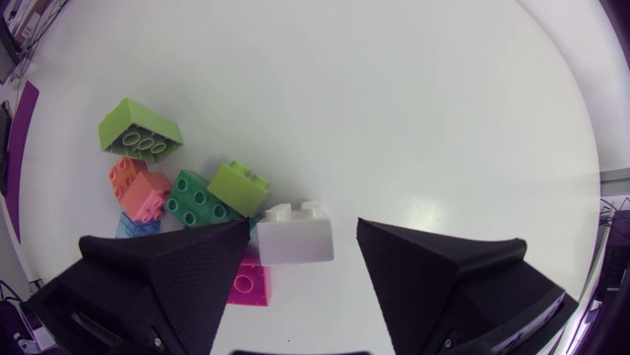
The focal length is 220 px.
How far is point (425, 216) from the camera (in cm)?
15.2
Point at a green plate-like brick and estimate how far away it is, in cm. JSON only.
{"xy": [202, 200], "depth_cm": 13.1}
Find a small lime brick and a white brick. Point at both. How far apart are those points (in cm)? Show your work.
Small lime brick: pixel (238, 184), depth: about 12.1 cm
White brick: pixel (294, 237), depth: about 9.3 cm
Gap in the image plane: about 3.8 cm
Depth gap = 12.1 - 9.3 = 2.8 cm
Straight-line distance = sqrt(gap in the image plane^2 + depth gap^2) = sqrt(3.8^2 + 2.8^2) = 4.7 cm
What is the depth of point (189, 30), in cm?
16.6
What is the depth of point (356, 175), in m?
0.15
